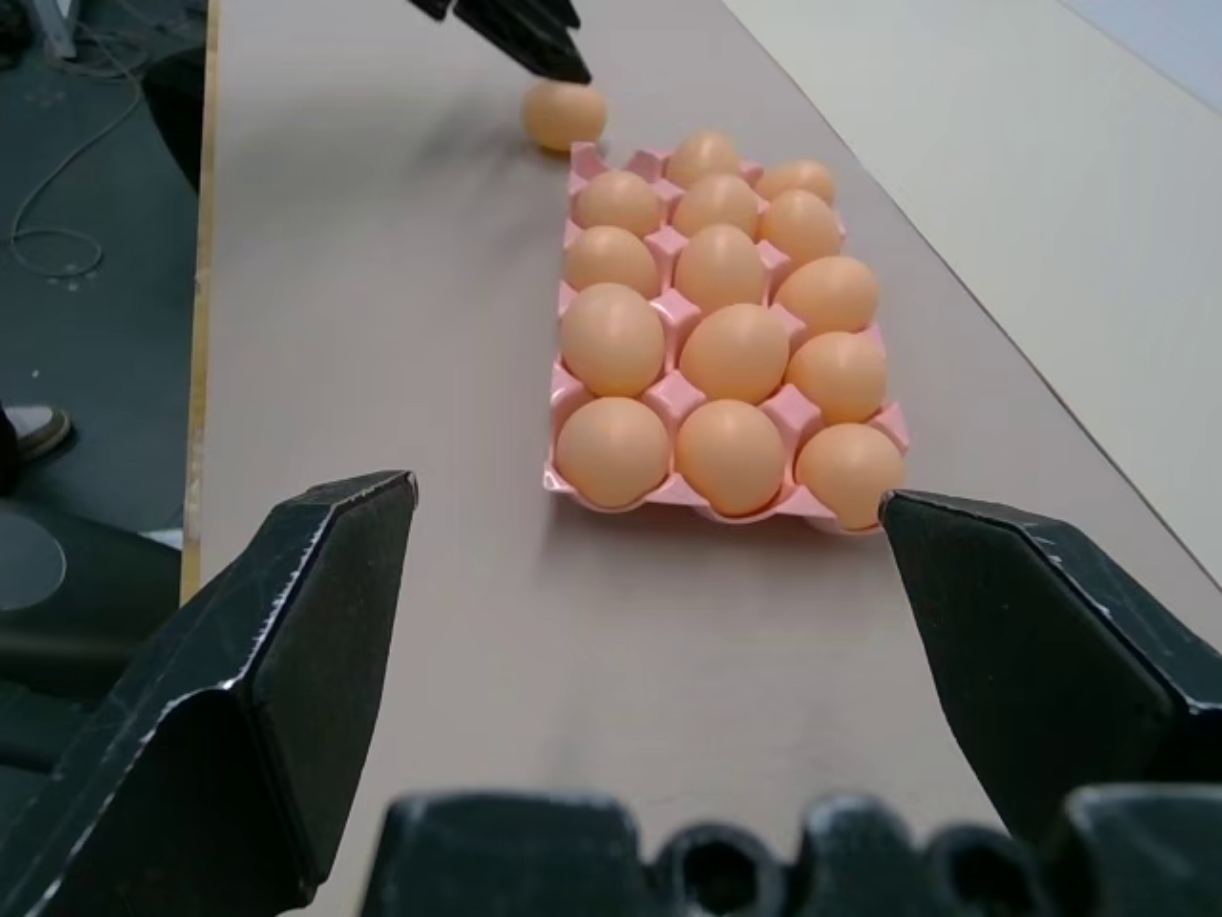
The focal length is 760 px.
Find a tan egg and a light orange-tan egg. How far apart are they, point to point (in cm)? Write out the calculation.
Tan egg: pixel (850, 463), depth ≈ 26.4 cm
Light orange-tan egg: pixel (732, 459), depth ≈ 25.8 cm
Difference across the image ≈ 4.2 cm
Depth difference = 26.4 − 25.8 = 0.6 cm
Straight-line distance = √(difference across the image² + depth difference²) = √(4.2² + 0.6²) = 4.2 cm
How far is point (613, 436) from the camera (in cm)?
25.7
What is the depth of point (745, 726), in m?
0.238
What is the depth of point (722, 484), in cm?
26.0
